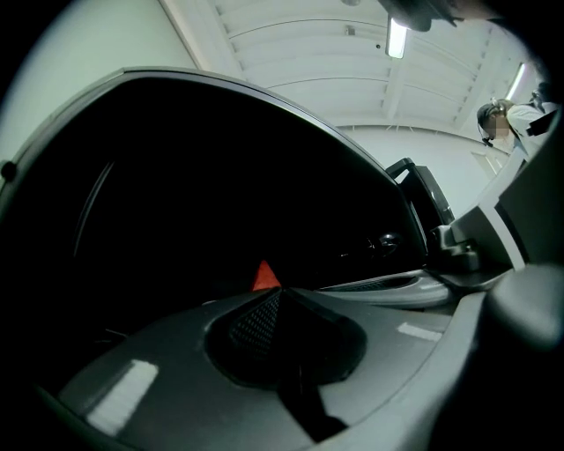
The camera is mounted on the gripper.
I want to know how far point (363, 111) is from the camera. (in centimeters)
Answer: 146.7 cm from the camera.
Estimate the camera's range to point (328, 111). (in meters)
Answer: Close to 1.524 m.
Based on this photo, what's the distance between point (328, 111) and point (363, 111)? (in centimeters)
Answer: Somewhere around 57.6 cm.
